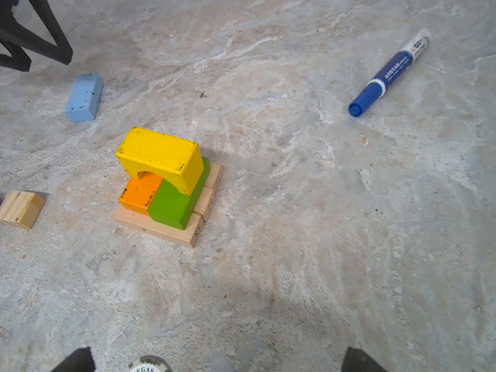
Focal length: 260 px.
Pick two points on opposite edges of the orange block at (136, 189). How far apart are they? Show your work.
Physical size ~ 2.7 cm
Opposite edges: (126, 185), (154, 197)
Apparent size = sqrt((154 - 126)**2 + (197 - 185)**2) = 30 px
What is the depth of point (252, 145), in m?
0.26
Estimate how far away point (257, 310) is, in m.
0.19
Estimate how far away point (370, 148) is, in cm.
23.8
